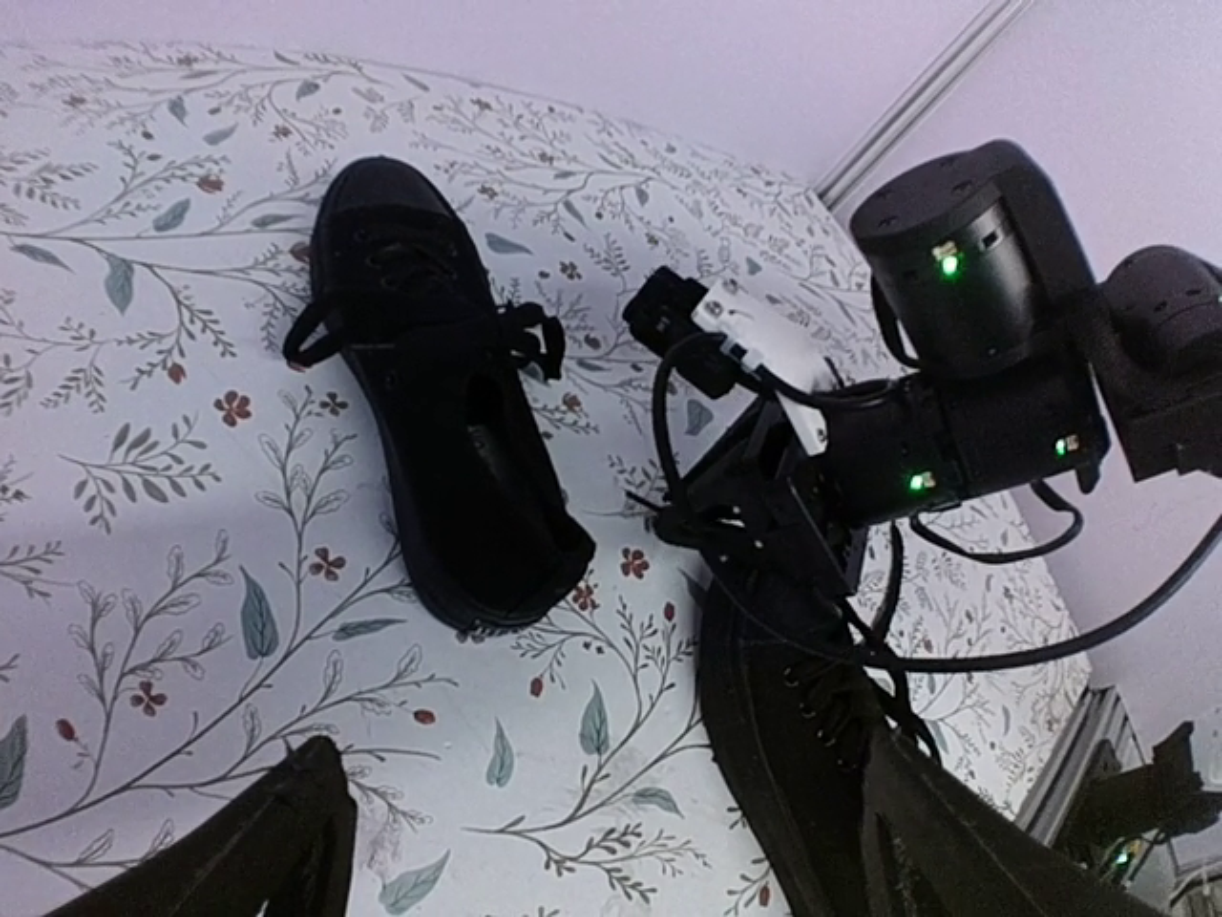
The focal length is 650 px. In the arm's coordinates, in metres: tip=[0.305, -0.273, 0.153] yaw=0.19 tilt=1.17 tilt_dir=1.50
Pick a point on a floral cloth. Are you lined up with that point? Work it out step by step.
Floral cloth: pixel (210, 610)
Spot straight below the gripper: (387, 818)
Offset right in the image ≈ -0.076 m
Offset up in the image ≈ 0.060 m
Image right, in the arm's axes = (cos(yaw), sin(yaw)) = (cos(0.19), sin(0.19)) = (0.982, 0.189)
Image up, in the arm's axes = (-sin(yaw), cos(yaw)) = (-0.189, 0.982)
Move = offset right * image right + offset up * image up = -0.076 * (0.982, 0.189) + 0.060 * (-0.189, 0.982) = (-0.086, 0.045) m
New position = tip + move = (0.305, -0.273) + (-0.086, 0.045) = (0.219, -0.228) m
Distance to move = sqrt((-0.086)^2 + 0.045^2) = 0.097 m
Lined up (within 0.02 m)? 0.097 >= 0.02, so no
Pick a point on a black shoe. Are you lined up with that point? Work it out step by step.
Black shoe: pixel (791, 717)
Spot straight below the gripper: (387, 818)
Offset right in the image ≈ 0.163 m
Offset up in the image ≈ 0.051 m
Image right, in the arm's axes = (cos(yaw), sin(yaw)) = (cos(0.19), sin(0.19)) = (0.982, 0.189)
Image up, in the arm's axes = (-sin(yaw), cos(yaw)) = (-0.189, 0.982)
Move = offset right * image right + offset up * image up = 0.163 * (0.982, 0.189) + 0.051 * (-0.189, 0.982) = (0.150, 0.081) m
New position = tip + move = (0.305, -0.273) + (0.150, 0.081) = (0.455, -0.192) m
Distance to move = sqrt(0.150^2 + 0.081^2) = 0.170 m
Lined up (within 0.02 m)? 0.170 >= 0.02, so no
